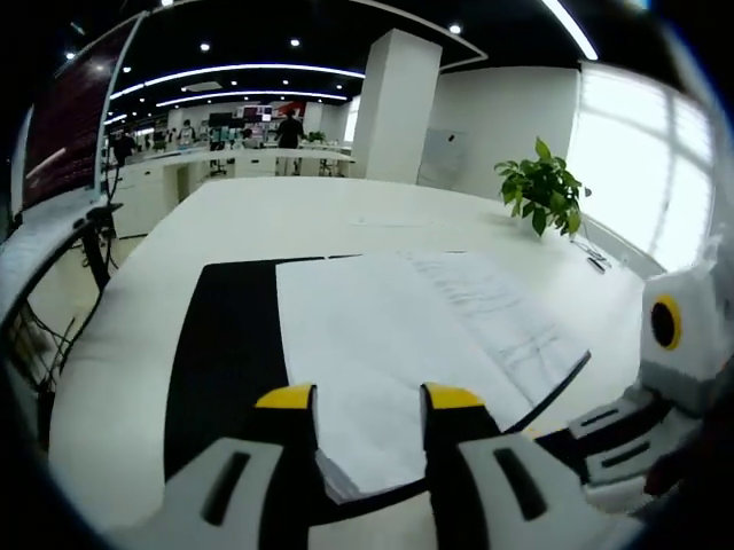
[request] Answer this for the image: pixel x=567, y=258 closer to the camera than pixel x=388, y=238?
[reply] Nope
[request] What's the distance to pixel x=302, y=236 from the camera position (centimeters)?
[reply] I'd estimate 41.3 cm.
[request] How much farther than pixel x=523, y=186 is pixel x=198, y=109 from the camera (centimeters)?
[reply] Something like 365.7 cm.
